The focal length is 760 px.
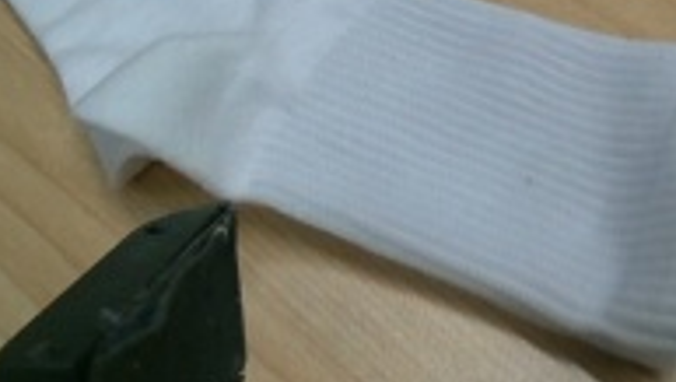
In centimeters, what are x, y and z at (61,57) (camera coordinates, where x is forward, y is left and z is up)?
(20.1, 6.6, 3.3)

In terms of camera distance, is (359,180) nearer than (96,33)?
Yes

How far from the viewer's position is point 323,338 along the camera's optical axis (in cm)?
16.2

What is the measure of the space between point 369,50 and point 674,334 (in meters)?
0.095

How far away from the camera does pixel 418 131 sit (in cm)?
17.0

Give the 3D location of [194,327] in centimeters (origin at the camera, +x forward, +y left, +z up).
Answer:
(8.5, 1.5, -1.5)

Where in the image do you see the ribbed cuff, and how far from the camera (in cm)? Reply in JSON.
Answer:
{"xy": [625, 191], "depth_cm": 15.0}

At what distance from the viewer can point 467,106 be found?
17.1cm

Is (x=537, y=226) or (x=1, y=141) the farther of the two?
(x=1, y=141)

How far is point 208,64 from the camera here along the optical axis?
17.5cm

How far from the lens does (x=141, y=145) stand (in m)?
0.166

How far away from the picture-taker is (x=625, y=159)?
0.502 ft

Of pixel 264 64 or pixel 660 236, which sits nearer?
pixel 660 236

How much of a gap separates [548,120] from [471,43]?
0.028 m

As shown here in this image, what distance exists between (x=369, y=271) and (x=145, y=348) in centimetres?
9.5

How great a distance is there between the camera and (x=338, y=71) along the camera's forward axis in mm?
181

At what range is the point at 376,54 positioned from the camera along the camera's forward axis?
182 millimetres

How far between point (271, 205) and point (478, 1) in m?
0.071
